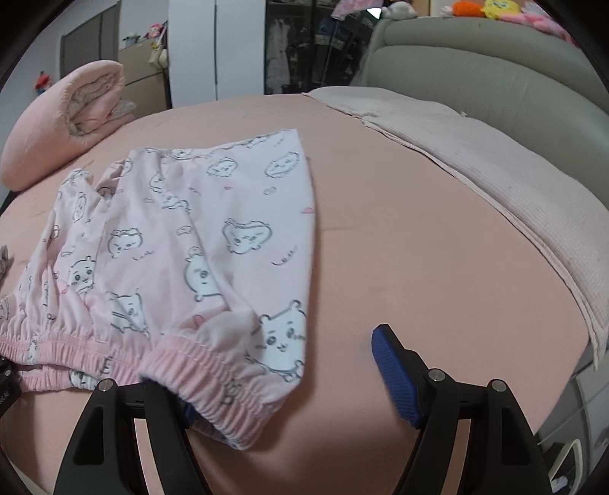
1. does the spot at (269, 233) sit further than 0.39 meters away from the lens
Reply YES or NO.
NO
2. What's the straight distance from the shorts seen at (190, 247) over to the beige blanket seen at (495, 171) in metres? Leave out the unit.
0.420
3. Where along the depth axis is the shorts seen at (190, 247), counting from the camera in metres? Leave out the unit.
0.155
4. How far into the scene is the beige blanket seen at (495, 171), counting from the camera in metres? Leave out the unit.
0.260
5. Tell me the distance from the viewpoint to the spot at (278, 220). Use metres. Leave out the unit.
0.179
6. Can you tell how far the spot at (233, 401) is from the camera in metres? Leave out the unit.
0.078
